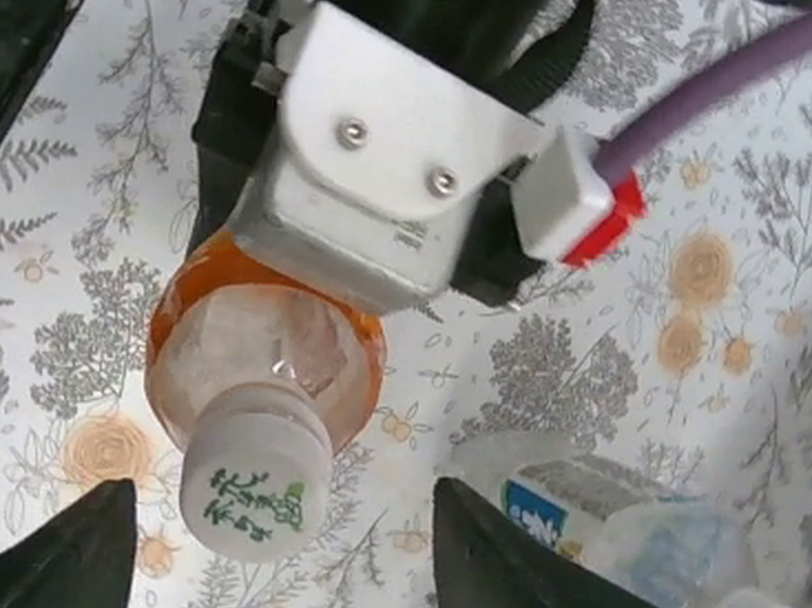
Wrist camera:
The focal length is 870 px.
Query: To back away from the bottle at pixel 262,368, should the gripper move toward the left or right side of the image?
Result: right
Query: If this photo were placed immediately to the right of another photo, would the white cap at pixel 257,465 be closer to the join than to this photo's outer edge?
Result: yes
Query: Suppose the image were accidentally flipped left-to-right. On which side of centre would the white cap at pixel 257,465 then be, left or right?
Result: right
